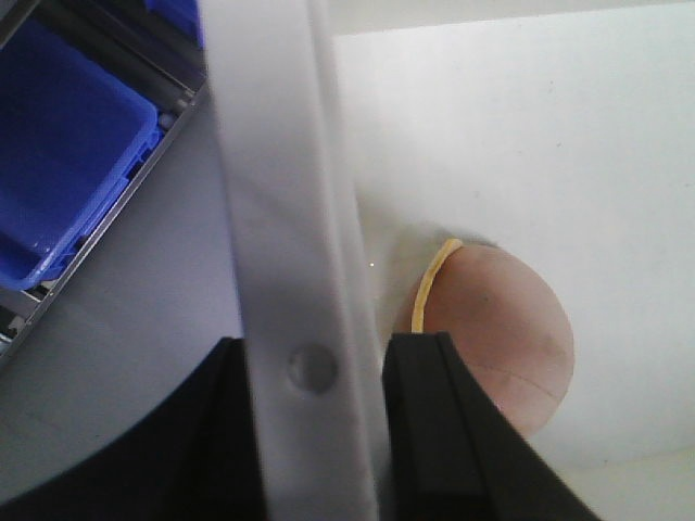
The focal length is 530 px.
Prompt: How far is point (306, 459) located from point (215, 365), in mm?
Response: 32mm

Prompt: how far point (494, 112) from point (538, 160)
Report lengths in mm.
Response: 38mm

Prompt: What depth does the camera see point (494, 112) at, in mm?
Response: 311mm

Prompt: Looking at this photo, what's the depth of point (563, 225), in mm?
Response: 317mm

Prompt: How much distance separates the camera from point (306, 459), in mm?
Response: 69mm

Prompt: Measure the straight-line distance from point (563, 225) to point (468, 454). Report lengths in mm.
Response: 273mm

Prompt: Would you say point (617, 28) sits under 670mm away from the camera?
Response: yes

